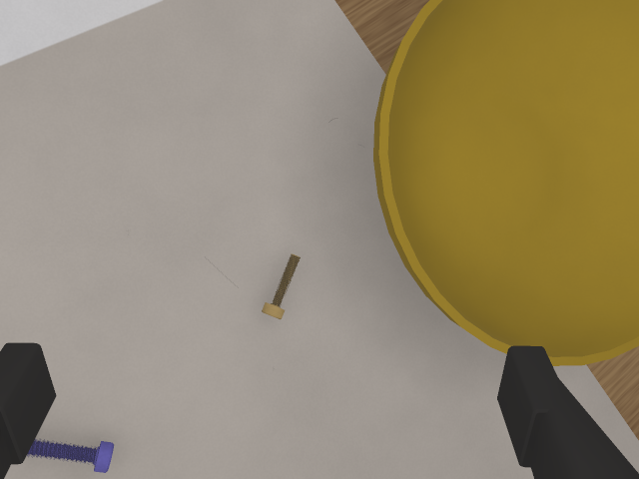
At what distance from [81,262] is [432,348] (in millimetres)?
133

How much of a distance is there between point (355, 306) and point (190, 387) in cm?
6.6

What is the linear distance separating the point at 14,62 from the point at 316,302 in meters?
0.129

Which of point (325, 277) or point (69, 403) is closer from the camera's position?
point (69, 403)

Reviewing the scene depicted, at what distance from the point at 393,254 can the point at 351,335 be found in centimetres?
3.5

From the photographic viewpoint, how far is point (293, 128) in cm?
22.0

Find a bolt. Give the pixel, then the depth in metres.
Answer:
(282, 289), 0.212 metres

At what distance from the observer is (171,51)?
20.8 centimetres

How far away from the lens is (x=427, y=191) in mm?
232

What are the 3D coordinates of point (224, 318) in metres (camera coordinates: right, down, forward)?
(-0.033, 0.028, 0.211)

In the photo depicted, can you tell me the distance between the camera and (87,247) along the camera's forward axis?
198mm

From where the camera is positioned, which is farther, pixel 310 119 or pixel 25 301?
pixel 310 119

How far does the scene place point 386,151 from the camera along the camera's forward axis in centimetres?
18.4

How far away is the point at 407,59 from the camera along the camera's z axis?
0.675 ft

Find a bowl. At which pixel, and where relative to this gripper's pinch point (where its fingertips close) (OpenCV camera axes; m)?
[518,170], offset (0.092, -0.060, 0.101)

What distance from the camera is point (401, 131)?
0.723ft

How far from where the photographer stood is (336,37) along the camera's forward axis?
0.227 meters

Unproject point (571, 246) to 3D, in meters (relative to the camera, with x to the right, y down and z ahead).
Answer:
(0.104, 0.003, 0.248)

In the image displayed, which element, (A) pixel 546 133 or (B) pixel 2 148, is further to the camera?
(A) pixel 546 133
